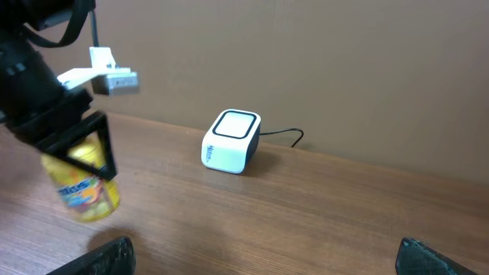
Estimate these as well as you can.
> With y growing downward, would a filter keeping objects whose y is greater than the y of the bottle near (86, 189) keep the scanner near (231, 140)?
No.
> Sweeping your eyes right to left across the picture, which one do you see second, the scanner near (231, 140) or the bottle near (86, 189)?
The bottle.
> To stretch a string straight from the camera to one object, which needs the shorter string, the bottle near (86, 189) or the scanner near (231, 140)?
The bottle.
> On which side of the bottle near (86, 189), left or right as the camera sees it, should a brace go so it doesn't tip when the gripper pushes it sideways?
Left.
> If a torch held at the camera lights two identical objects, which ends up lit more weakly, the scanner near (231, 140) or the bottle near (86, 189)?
The scanner.
